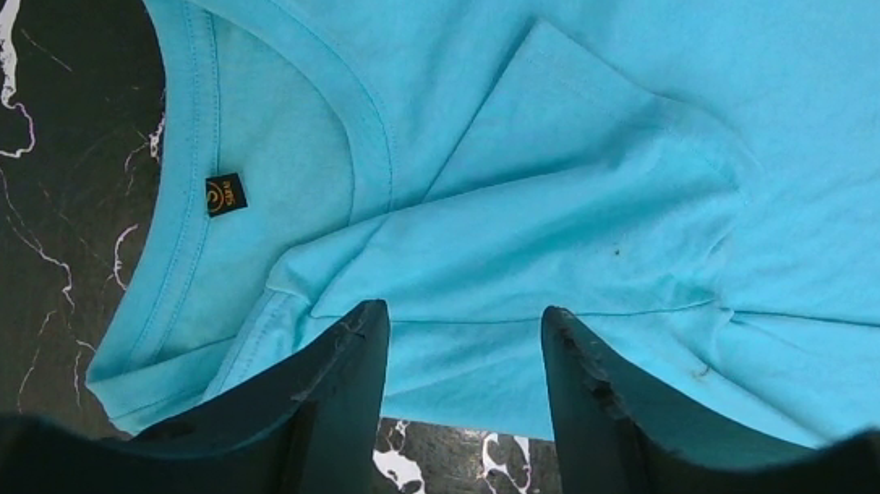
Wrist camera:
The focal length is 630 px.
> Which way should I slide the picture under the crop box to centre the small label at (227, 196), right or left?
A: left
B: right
B
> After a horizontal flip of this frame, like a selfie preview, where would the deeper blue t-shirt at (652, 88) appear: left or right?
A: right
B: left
B
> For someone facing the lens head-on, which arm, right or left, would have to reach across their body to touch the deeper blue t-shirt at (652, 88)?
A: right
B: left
A
